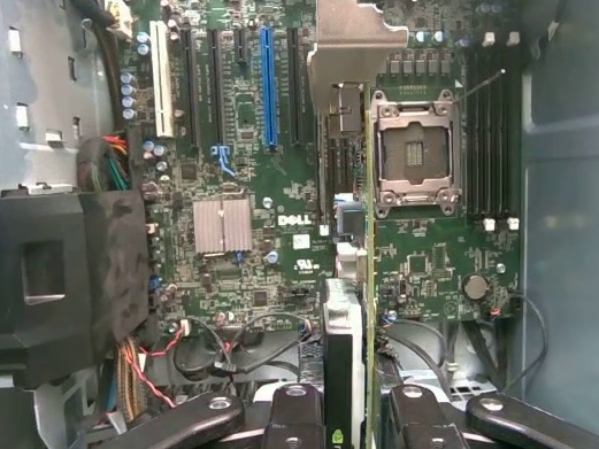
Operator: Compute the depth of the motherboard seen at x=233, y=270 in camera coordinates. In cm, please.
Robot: 37.4
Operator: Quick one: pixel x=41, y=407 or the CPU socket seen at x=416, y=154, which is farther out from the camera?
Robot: CPU socket seen at x=416, y=154
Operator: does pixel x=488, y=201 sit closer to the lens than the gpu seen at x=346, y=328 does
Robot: No.
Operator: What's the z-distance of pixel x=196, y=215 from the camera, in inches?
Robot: 14.4
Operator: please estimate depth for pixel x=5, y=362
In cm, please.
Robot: 23.7
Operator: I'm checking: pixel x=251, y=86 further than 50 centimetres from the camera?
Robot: No.
